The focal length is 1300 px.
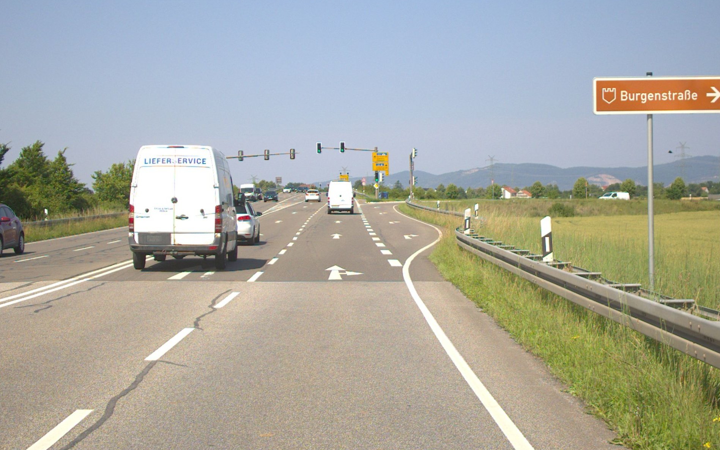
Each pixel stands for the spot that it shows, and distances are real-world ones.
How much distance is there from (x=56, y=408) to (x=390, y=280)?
15397 mm

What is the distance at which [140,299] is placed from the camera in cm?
1976

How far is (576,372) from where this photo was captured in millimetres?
11299

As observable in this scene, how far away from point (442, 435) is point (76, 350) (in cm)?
570

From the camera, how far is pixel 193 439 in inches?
331

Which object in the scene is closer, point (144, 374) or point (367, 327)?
point (144, 374)

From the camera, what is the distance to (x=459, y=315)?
1760cm

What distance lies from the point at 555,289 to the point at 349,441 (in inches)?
305

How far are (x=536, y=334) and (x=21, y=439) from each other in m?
6.81

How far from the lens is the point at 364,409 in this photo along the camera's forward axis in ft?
31.7

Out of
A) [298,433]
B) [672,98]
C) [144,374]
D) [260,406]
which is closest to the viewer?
[298,433]

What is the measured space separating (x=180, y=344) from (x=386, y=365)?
2626 mm

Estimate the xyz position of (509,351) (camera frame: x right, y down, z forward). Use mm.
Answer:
(1549, 1302, 13449)

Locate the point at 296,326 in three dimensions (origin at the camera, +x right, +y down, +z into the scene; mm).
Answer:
(-779, 1239, 15967)

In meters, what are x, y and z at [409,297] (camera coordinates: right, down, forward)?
(0.77, 1.13, 20.30)

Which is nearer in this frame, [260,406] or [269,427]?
[269,427]

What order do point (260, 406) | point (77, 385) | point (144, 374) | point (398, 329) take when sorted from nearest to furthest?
point (260, 406) < point (77, 385) < point (144, 374) < point (398, 329)

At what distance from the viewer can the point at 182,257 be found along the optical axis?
2709 cm

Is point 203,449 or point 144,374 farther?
point 144,374

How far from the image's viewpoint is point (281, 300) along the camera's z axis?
784 inches

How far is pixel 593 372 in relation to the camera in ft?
36.0

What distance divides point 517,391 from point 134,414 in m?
3.21

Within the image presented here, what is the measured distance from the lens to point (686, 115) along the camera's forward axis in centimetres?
1419
